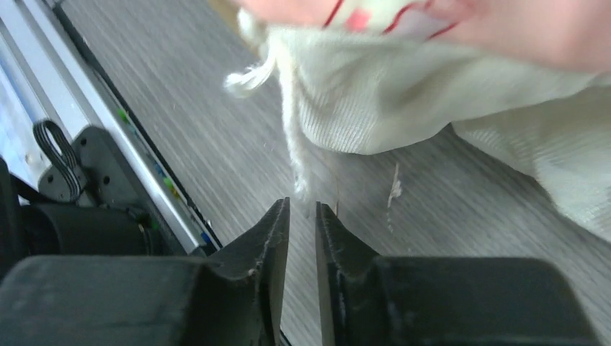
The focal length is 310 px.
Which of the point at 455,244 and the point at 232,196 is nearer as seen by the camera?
the point at 455,244

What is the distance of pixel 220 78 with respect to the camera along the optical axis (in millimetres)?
214

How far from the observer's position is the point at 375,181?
0.171 meters

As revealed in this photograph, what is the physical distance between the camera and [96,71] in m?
0.258

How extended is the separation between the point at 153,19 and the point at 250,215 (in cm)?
17.7

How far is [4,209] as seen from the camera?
0.390 ft

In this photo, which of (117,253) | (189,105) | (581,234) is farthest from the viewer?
(189,105)

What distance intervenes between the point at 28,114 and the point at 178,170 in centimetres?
17.2

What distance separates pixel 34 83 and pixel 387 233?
325 millimetres

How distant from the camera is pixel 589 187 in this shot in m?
0.123

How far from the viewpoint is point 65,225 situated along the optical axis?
0.502 ft

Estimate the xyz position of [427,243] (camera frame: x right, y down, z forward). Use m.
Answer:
(0.061, 0.035, 0.158)

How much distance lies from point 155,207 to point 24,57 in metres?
0.217

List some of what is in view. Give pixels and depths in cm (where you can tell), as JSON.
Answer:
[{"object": "metal rail", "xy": [79, 108], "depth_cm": 25.2}, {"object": "frill", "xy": [403, 86]}]

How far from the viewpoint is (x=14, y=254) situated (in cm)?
11.7

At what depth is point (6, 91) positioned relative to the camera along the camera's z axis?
28.1 centimetres

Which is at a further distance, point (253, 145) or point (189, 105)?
point (189, 105)

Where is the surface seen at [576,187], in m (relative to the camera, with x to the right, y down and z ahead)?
(0.108, 0.005, 0.124)
